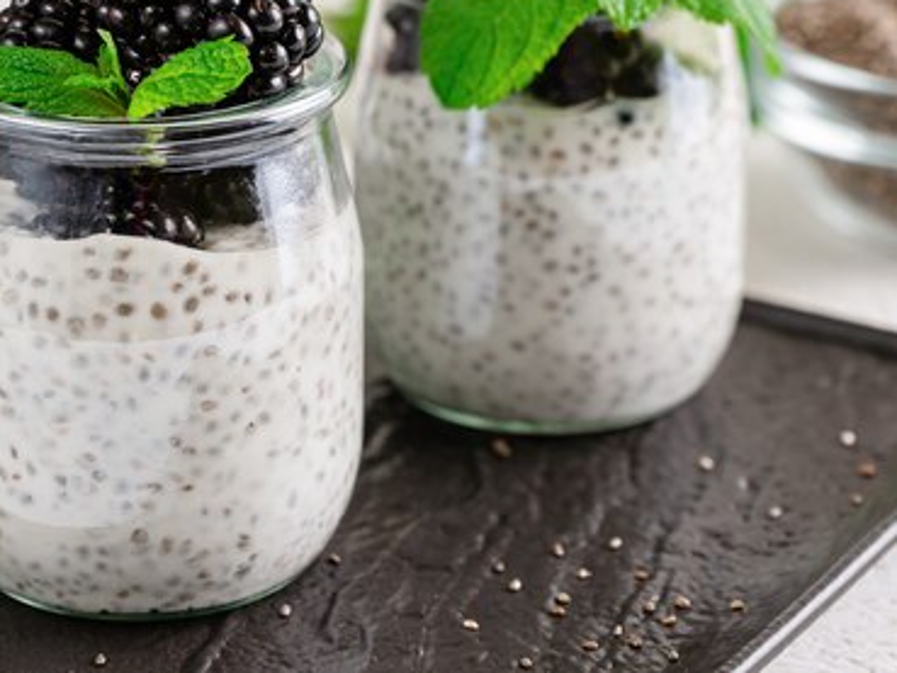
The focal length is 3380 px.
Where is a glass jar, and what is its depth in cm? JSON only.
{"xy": [142, 346], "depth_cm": 52.8}
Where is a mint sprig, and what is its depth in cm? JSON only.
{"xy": [550, 8], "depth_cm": 57.8}
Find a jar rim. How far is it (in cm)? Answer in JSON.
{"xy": [134, 137], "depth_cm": 51.7}
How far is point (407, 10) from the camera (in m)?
0.607
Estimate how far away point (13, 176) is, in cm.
53.1
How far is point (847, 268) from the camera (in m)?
0.754
